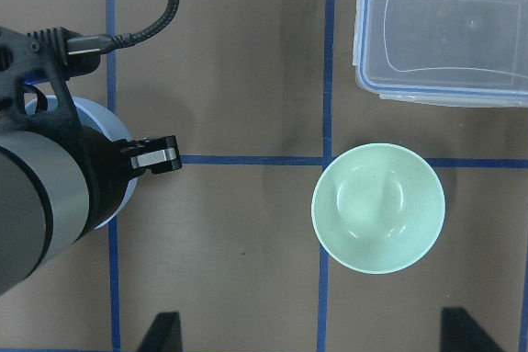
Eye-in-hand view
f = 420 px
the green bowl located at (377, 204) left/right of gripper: Right.
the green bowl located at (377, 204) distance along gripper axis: 12.4 inches.
